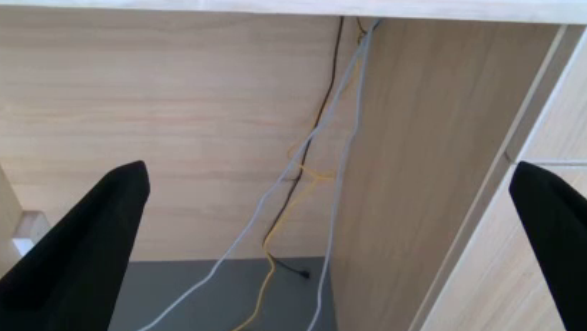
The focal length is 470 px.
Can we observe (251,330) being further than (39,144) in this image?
Yes

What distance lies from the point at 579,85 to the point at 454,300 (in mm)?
296

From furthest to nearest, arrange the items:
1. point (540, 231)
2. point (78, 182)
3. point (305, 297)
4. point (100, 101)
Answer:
point (305, 297) → point (78, 182) → point (100, 101) → point (540, 231)

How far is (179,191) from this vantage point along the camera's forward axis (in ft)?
3.52

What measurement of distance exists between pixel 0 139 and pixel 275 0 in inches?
34.44

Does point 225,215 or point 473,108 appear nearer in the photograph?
point 473,108

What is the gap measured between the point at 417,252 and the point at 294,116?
1.392 feet

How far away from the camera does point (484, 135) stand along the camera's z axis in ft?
1.44

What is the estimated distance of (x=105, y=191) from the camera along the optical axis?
0.11 m

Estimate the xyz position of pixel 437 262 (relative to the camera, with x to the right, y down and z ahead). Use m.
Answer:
(0.166, 0.113, 0.544)

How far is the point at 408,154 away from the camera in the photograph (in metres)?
0.65

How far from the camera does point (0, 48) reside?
0.83m

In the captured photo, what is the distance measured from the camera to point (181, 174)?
3.411 ft

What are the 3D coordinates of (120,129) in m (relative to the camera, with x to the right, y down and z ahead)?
(-0.336, -0.067, 0.956)

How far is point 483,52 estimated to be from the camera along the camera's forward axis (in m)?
0.45

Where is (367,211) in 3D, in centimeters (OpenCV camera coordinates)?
(13.3, 8.4, 85.2)

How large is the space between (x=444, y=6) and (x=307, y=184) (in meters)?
0.79

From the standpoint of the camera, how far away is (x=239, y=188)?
107.6cm

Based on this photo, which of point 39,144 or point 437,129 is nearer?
point 437,129

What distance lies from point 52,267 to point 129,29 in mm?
798

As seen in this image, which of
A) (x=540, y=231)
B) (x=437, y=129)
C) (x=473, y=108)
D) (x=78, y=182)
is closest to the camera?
(x=540, y=231)

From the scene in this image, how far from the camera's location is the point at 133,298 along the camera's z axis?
1.16m

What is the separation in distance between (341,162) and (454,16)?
0.73 m
